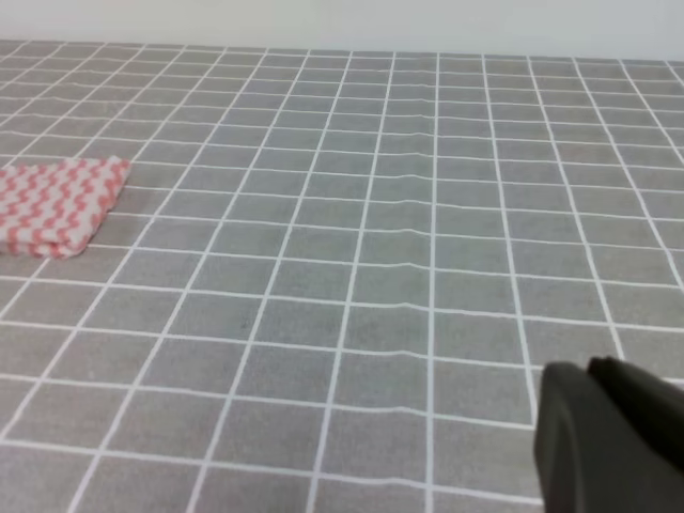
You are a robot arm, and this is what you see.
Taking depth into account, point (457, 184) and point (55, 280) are 10 inches apart.
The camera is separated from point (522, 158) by 18 inches.
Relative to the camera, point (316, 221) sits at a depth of 16 inches.
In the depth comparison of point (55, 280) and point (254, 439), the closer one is point (254, 439).
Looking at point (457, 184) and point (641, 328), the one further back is point (457, 184).
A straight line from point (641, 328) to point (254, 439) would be 8 inches long.
